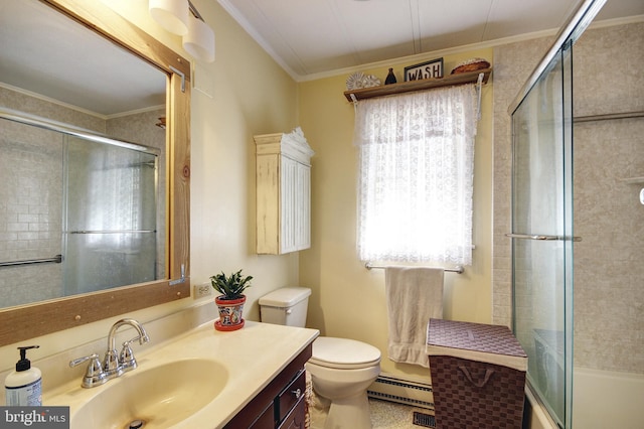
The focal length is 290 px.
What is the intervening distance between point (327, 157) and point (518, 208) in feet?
4.29

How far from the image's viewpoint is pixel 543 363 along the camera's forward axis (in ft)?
4.59

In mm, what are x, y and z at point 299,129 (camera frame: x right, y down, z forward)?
(-150, -562, 1939)

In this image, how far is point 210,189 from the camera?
4.68ft

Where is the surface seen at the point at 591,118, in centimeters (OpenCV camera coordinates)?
(156, -56, 170)

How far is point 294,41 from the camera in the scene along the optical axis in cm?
189

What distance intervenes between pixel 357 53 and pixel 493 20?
2.67 feet

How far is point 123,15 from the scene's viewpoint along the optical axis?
40.7 inches

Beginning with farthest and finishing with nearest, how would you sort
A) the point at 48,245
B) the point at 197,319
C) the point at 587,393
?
the point at 587,393 > the point at 197,319 > the point at 48,245

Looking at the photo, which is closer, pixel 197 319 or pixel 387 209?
pixel 197 319

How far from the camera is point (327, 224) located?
7.40 feet

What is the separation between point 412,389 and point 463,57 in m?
2.25

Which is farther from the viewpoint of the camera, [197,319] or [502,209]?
[502,209]

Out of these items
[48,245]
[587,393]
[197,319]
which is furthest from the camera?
[587,393]

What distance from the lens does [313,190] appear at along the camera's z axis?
2.29m

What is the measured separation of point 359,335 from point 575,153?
181 cm

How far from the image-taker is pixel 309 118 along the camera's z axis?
2320 mm

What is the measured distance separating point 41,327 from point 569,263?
175cm

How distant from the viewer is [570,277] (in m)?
1.13

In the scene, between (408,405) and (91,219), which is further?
(408,405)

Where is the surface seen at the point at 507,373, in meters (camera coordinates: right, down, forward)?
(0.88, 0.75, 1.40)

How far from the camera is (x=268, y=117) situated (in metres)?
1.97

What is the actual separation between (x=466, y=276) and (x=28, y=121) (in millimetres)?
2176
